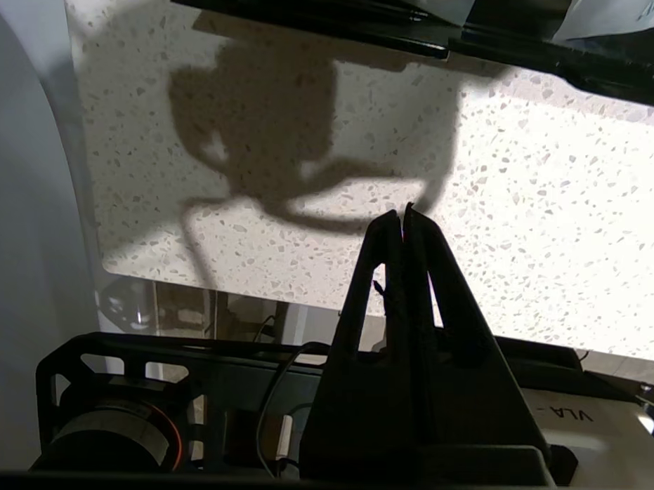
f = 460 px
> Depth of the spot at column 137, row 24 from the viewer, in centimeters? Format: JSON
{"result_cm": 20}
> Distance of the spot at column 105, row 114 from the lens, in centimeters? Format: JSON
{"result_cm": 22}
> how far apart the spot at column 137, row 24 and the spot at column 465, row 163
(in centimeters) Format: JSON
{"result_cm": 16}
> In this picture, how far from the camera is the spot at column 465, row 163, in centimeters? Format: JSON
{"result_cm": 21}
